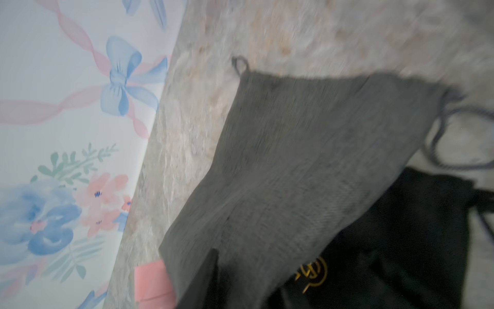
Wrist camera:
The lateral and vertical move bringing the gripper in line with the yellow logo at pixel column 314, row 272 is 0.065 metres right and 0.071 metres down.
Along where the gripper points, the separation between its tips and the yellow logo at pixel column 314, row 272 is 0.034 metres.
